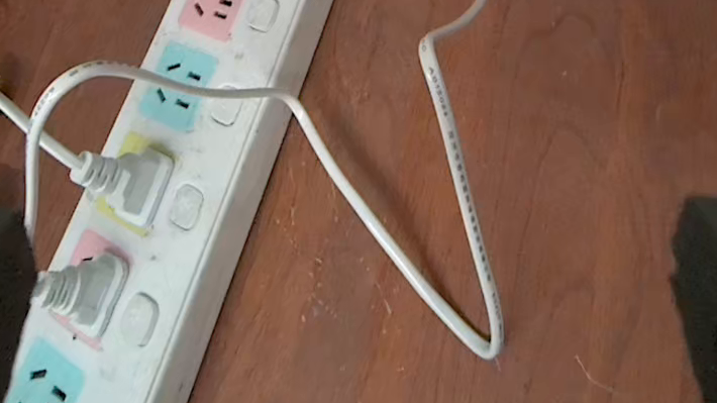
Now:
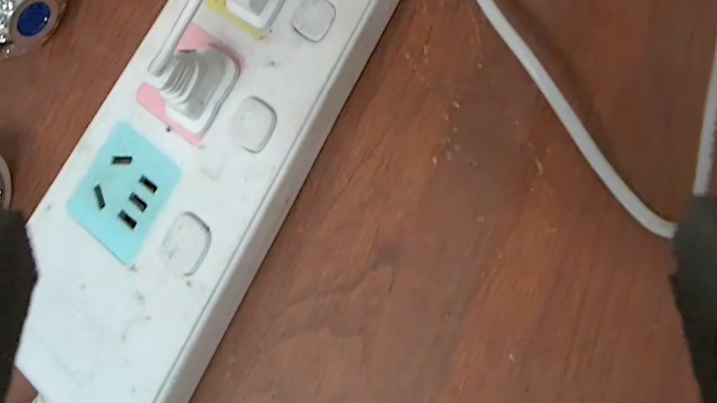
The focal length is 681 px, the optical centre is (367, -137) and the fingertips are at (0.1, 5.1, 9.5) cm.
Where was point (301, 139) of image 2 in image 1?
[180, 326]
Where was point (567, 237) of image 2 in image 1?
[413, 374]
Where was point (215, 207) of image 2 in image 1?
out of view
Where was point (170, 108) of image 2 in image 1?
[69, 318]
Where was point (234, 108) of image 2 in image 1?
[124, 307]
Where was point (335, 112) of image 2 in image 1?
[223, 288]
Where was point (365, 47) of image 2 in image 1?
[239, 222]
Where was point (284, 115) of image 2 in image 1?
[164, 305]
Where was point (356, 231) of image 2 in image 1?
[244, 400]
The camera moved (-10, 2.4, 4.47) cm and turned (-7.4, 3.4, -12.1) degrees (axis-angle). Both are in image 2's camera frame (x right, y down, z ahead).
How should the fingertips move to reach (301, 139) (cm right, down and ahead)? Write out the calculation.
Match in image 1: (180, 326)
Lens distortion: small
Without the rotation = (180, 326) rotated by (7.4, -3.4, 12.1) degrees = (71, 166)
Shift in x = 71 − 301 = -230 px
Pixels from centre = 71 − 367 = -296 px
Depth = (focal length × move right − pixels from centre × move ahead) ÷ shift = (681 × (-10) − (-296) × 4.47) ÷ (-230) = (-6810 − (-1323.12)) ÷ (-230) = -5486.88 ÷ (-230) = 23.9 cm
Right of the camera ≈ -2.3 cm
Down from the camera ≈ 9.0 cm
From the fingertips = (right, down, depth) − fingertips = (-2.3, 9.0, 23.9) − (0.1, 5.1, 9.5) = (-2.4, 3.9, 14.4) cm
Is that point where the fingertips would close? no
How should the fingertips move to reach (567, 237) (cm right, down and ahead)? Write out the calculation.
Match in image 1: (413, 374)
Lens distortion: small
Without the rotation = (413, 374) rotated by (7.4, -3.4, 12.1) degrees = (280, 244)
Shift in x = 280 − 567 = -287 px
Pixels from centre = 280 − 367 = -87 px
Depth = (focal length × move right − pixels from centre × move ahead) ÷ shift = (681 × (-10) − (-87) × 4.47) ÷ (-287) = (-6810 − (-388.89)) ÷ (-287) = -6421.11 ÷ (-287) = 22.4 cm
Right of the camera ≈ 6.6 cm
Down from the camera ≈ 11.5 cm
From the fingertips = (right, down, depth) − fingertips = (6.6, 11.5, 22.4) − (0.1, 5.1, 9.5) = (6.5, 6.4, 12.9) cm
Is that point where the fingertips would close? no
